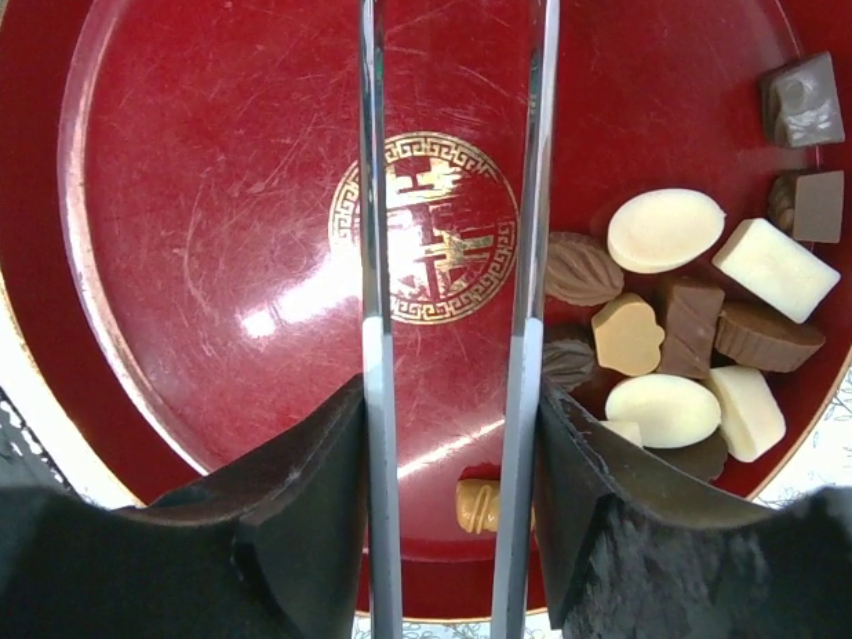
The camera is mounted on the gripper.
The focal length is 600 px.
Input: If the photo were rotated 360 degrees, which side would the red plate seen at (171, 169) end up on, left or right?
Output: left
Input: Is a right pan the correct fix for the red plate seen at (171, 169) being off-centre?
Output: no
